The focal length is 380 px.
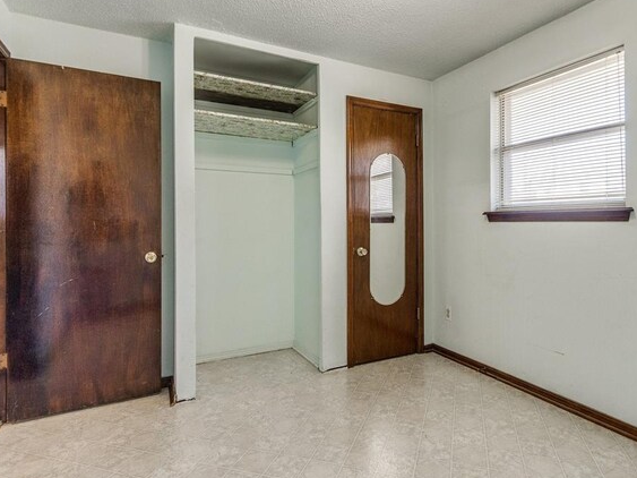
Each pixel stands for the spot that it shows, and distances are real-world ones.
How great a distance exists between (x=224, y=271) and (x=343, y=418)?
1668 mm

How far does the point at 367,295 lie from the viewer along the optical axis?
3.21 m

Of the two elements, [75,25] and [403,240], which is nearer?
[75,25]

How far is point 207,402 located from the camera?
100 inches

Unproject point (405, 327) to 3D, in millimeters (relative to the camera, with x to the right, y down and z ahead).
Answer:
(783, 795, 3361)

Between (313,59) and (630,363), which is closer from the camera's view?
(630,363)

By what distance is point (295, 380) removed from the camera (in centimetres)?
288

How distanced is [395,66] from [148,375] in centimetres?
302

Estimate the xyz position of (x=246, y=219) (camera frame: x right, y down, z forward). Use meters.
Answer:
(-0.65, -0.18, 3.45)

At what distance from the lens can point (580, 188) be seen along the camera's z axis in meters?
2.29

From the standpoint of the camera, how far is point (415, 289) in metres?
3.41

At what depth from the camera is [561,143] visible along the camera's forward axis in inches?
94.5

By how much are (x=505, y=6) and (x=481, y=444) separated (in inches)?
99.6

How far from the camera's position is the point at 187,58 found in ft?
8.40

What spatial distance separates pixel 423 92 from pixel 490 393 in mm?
2570

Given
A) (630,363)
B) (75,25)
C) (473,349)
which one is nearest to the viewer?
(630,363)

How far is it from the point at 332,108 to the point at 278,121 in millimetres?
445

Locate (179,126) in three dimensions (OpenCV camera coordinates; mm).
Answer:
(-924, -751, 2564)

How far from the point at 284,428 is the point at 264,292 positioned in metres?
1.51

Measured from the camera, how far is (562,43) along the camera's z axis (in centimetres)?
235

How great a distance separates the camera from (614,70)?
6.97 feet

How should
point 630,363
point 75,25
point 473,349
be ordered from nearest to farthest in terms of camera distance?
1. point 630,363
2. point 75,25
3. point 473,349
